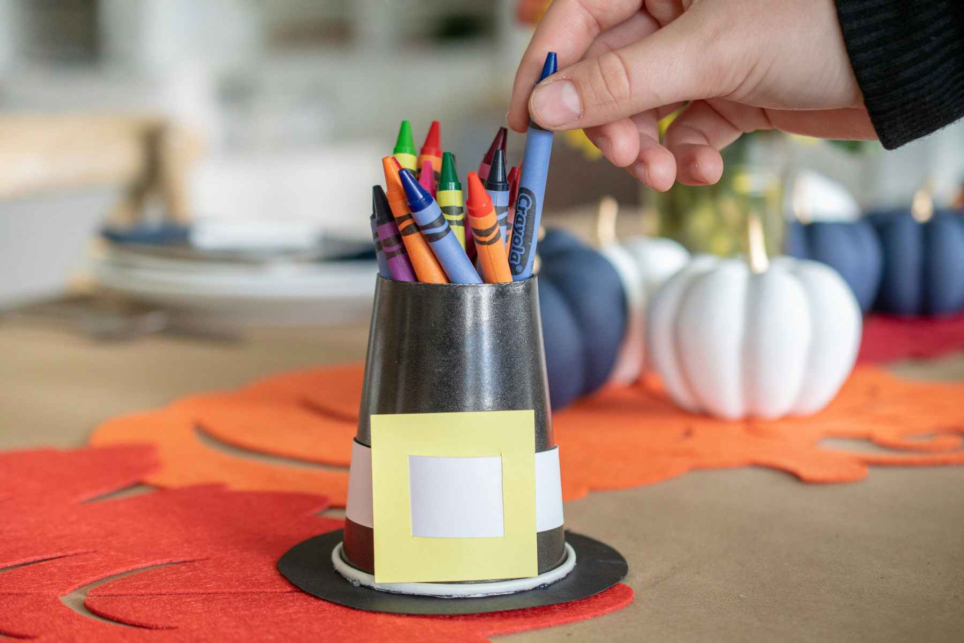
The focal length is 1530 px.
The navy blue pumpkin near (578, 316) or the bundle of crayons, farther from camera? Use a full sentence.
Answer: Of the two, the navy blue pumpkin near (578, 316) and the bundle of crayons, the farther is the navy blue pumpkin.
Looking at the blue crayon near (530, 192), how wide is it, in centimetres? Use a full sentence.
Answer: The real-world width of the blue crayon near (530, 192) is close to 0.8 centimetres.
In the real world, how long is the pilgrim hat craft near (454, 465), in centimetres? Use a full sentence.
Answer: At full length, the pilgrim hat craft near (454, 465) measures close to 9.9 centimetres.
